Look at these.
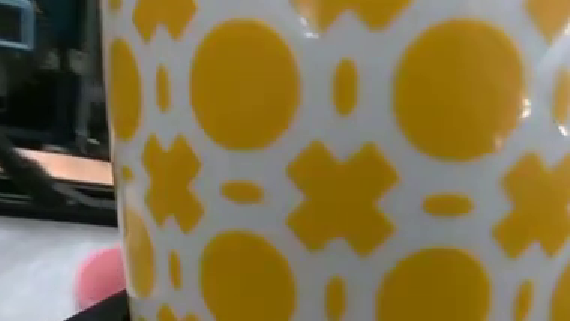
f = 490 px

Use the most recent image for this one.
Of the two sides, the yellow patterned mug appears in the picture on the right.
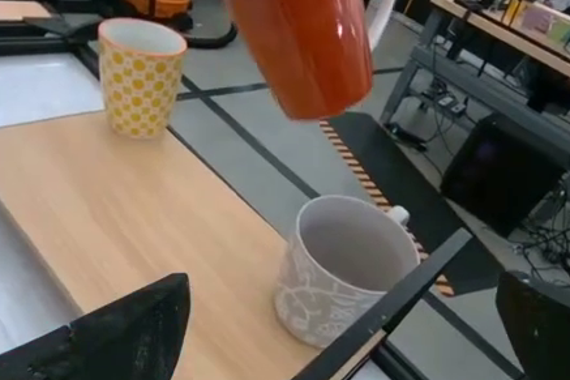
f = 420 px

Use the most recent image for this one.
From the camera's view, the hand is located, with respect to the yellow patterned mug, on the right.
